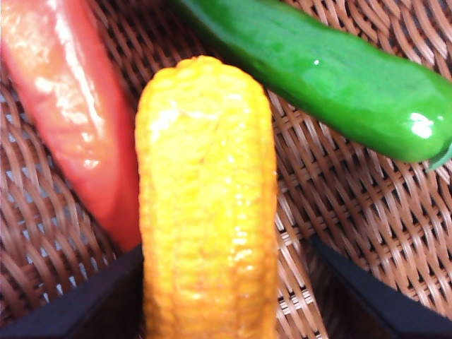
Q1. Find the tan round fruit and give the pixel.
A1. No tan round fruit in this image.

